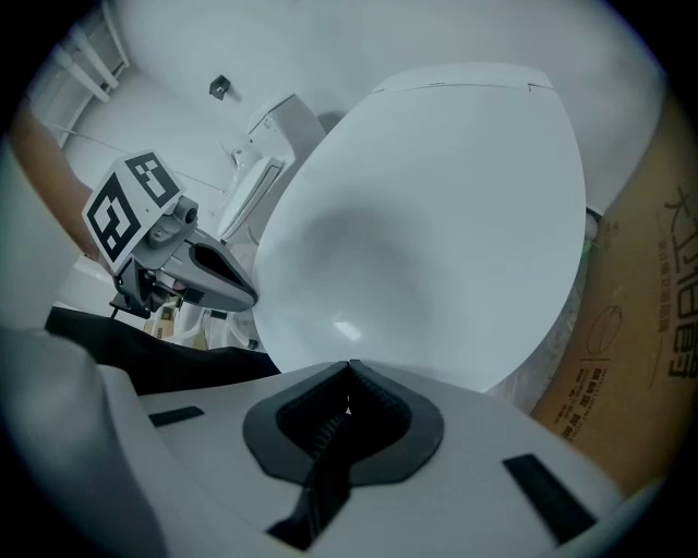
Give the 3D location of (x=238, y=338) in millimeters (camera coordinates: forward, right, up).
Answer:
(891, -699, -366)

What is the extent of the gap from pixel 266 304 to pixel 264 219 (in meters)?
0.666

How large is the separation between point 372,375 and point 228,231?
2.664 ft

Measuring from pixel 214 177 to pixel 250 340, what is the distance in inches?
81.97

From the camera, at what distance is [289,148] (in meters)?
0.585

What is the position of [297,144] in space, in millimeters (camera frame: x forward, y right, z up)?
(579, -228, 591)

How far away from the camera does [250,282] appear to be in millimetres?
183

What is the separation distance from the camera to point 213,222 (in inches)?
70.91

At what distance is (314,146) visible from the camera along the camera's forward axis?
631mm

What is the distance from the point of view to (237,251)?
5.238 feet

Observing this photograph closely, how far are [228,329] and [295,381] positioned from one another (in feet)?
4.034

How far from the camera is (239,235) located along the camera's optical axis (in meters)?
0.665

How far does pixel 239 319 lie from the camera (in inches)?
39.67

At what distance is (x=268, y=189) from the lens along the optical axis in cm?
60.8

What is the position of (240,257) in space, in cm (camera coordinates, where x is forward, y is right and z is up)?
(149.6, -111.1, 23.0)

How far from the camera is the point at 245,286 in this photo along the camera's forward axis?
0.173 meters

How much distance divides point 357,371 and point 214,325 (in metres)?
1.578
